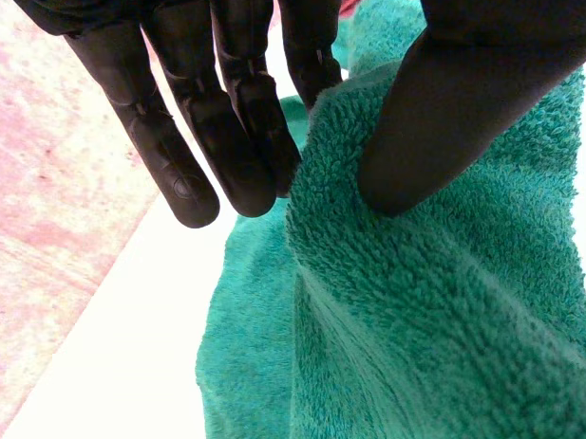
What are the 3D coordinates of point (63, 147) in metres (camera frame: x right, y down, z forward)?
(-0.344, -0.108, 0.558)

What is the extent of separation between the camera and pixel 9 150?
1.679 ft

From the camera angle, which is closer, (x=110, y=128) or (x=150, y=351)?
(x=150, y=351)

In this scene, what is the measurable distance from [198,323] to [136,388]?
8.0 cm

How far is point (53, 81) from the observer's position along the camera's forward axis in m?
0.558

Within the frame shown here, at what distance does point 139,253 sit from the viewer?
53.1cm

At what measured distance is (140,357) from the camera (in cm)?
34.6

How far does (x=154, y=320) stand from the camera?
0.371 meters

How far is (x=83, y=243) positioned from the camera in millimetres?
563

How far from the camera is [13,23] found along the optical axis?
0.532 meters

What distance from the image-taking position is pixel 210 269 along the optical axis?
354mm

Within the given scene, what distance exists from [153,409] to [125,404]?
0.047 metres

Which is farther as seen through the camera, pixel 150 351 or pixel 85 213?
pixel 85 213

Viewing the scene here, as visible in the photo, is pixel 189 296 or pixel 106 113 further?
pixel 106 113

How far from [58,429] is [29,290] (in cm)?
21.7

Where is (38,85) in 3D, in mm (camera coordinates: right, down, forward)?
(-372, -196, 544)

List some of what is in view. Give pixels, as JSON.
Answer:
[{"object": "towel", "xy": [447, 303]}]

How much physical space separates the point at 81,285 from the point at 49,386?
14.3cm
